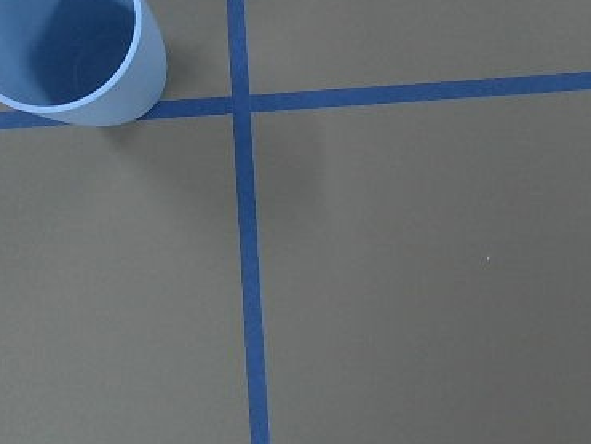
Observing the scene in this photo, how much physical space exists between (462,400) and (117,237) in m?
0.21

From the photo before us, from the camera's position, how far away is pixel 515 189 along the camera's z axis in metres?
0.41

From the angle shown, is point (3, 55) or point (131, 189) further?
point (131, 189)

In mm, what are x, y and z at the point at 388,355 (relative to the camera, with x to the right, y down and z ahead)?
(51, 72, 409)

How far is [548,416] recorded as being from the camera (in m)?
0.40

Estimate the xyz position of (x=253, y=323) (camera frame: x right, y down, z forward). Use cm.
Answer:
(-2.3, 5.5, 41.2)

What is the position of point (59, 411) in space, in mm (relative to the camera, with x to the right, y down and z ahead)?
(-127, 102, 417)

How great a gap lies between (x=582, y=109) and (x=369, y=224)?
0.442ft

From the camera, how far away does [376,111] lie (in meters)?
0.41

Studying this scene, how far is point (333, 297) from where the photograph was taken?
1.346 feet

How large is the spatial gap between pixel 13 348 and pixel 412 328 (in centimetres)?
21.8

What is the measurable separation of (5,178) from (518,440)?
31.6 cm

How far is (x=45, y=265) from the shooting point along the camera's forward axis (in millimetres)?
418

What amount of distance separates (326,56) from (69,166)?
0.511 feet

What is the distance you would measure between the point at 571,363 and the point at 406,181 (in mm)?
133

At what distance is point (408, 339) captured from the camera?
408 millimetres

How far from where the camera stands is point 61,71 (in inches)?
15.93

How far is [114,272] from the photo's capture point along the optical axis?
416 mm

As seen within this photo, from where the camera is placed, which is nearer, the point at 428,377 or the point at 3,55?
the point at 3,55

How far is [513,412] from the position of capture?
0.41 meters
